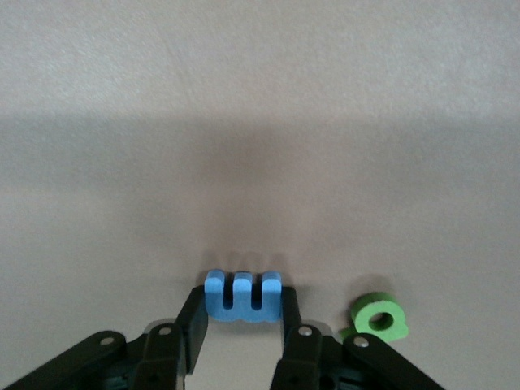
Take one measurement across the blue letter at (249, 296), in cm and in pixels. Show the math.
Real span ≈ 3.5 cm
Opposite edges: (204, 295), (281, 297)
Apparent span = √((281 - 204)² + (297 - 295)²) = 77 px
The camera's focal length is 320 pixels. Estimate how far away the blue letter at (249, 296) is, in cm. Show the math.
Distance = focal length × real span / apparent span = 320 × 3.5 / 77 = 14.5 cm
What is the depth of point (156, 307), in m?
0.161
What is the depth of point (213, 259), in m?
0.152
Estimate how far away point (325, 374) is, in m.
0.106
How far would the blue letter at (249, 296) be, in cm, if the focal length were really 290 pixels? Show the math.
Distance = focal length × real span / apparent span = 290 × 3.5 / 77 = 13.2 cm
